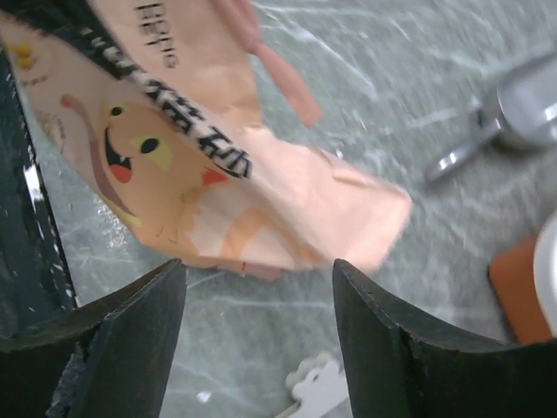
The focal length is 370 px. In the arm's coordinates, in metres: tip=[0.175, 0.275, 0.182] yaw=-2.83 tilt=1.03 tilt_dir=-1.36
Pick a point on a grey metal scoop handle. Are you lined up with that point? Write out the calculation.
Grey metal scoop handle: pixel (486, 135)
Where the gripper would land if lowered straight down: (235, 274)
Gap right in the picture ~ 0.225 m
Gap up in the picture ~ 0.126 m
Picture right, in the arm's axes = (cos(yaw), sin(yaw)) = (cos(-2.83), sin(-2.83)) = (-0.952, -0.307)
Picture up, in the arm's axes = (-sin(yaw), cos(yaw)) = (0.307, -0.952)
Move = gap right * picture right + gap up * picture up = 0.225 * (-0.952, -0.307) + 0.126 * (0.307, -0.952) = (-0.176, -0.189) m
Target = tip + move = (0.175, 0.275) + (-0.176, -0.189) = (-0.001, 0.086) m
Length of the move = sqrt((-0.176)**2 + (-0.189)**2) = 0.258 m
Lined up (within 0.02 m)? 0.258 >= 0.02, so no
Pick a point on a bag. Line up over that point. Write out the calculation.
Bag: pixel (166, 136)
Where the gripper would land if lowered straight down: (235, 274)
Gap right in the picture ~ -0.046 m
Gap up in the picture ~ 0.074 m
Picture right, in the arm's axes = (cos(yaw), sin(yaw)) = (cos(-2.83), sin(-2.83)) = (-0.952, -0.307)
Picture up, in the arm's axes = (-sin(yaw), cos(yaw)) = (0.307, -0.952)
Move = gap right * picture right + gap up * picture up = -0.046 * (-0.952, -0.307) + 0.074 * (0.307, -0.952) = (0.067, -0.056) m
Target = tip + move = (0.175, 0.275) + (0.067, -0.056) = (0.242, 0.219) m
Length of the move = sqrt(0.067**2 + (-0.056)**2) = 0.087 m
Lined up to begin with (within 0.02 m)? 0.087 >= 0.02, so no
